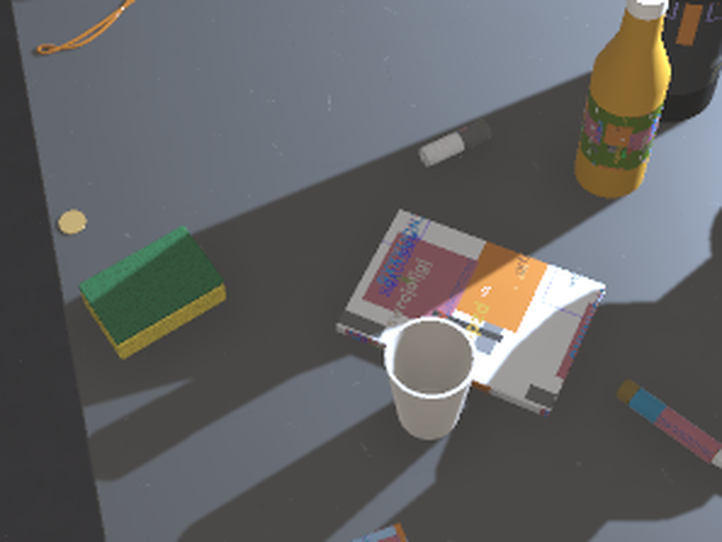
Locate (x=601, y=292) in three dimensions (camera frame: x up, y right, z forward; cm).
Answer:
(-1.8, 19.8, 116.5)

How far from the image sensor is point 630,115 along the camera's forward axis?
1.13m

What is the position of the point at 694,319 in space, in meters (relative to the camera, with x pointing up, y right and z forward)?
(-0.040, 0.272, 1.163)

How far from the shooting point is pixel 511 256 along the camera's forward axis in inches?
46.68

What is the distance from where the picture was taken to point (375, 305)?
1.16 meters

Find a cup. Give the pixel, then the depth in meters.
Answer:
[429,368], 1.109 meters

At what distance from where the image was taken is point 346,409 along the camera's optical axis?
1125mm

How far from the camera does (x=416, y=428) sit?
1.09m

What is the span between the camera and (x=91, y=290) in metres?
1.15

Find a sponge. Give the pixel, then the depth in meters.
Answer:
(151, 292), 1.149 meters

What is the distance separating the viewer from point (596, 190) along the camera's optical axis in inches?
48.17

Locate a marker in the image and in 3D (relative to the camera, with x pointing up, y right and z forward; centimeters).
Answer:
(681, 428), at (-12.2, 24.7, 109.3)

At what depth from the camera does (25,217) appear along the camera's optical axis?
202.8cm
